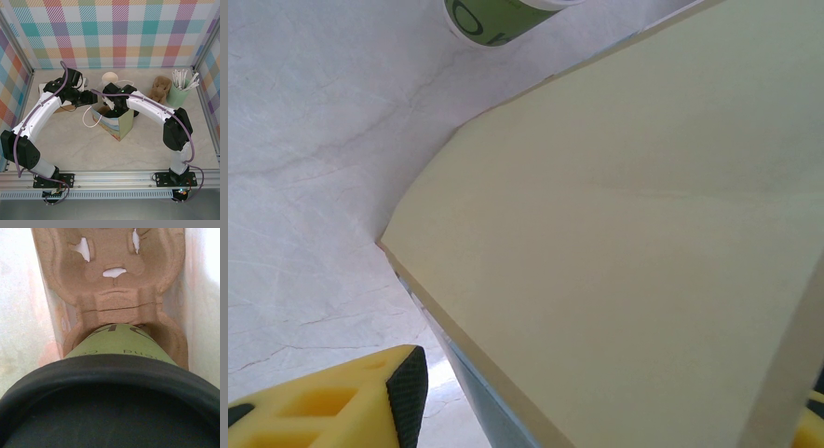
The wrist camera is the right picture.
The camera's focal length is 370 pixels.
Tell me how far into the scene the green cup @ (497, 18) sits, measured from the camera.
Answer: 23.7 cm
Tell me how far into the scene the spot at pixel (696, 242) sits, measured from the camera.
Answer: 6.8 cm
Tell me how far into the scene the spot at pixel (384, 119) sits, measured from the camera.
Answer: 26.6 cm
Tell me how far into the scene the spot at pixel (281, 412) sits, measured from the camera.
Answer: 6.1 cm
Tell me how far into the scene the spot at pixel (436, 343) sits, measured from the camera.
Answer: 29.3 cm
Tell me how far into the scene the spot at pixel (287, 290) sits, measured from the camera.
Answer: 24.4 cm
